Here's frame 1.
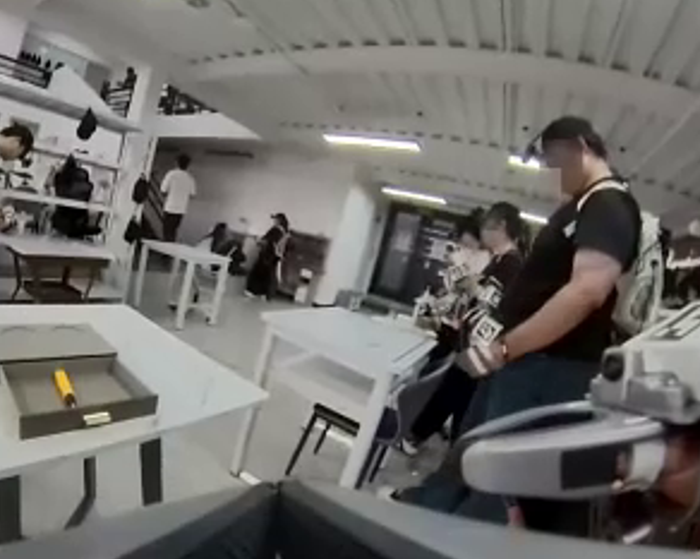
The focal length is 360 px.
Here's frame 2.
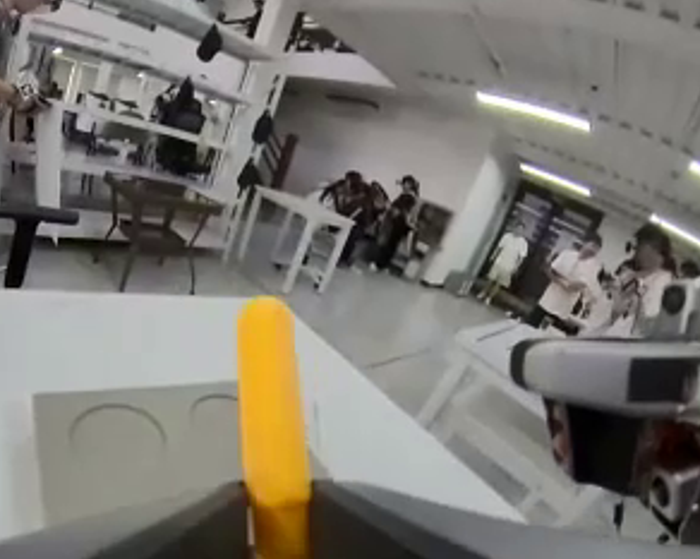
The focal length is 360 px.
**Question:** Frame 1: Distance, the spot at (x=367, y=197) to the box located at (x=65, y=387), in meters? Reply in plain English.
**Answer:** approx 5.30 meters

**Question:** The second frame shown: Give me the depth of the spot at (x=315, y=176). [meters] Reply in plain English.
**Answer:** Roughly 5.99 meters.

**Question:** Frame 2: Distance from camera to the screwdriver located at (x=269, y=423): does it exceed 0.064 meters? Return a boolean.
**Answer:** True

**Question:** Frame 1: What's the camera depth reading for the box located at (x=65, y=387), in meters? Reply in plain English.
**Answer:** Looks like 0.47 meters.

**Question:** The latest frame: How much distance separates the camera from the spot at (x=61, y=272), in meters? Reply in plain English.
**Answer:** Maybe 1.77 meters.

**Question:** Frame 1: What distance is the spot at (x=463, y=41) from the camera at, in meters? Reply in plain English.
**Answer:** The spot at (x=463, y=41) sits about 2.58 meters away.

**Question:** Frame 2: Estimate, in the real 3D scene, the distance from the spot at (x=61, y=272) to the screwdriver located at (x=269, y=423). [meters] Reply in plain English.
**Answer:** Roughly 2.42 meters.

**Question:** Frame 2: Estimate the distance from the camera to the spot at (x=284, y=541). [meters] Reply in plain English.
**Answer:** The camera is 0.09 meters from the spot at (x=284, y=541).

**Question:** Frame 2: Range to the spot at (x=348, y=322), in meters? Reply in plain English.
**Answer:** The spot at (x=348, y=322) sits about 3.03 meters away.

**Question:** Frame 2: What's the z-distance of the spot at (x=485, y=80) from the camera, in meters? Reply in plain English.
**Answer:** Estimated at 4.14 meters.

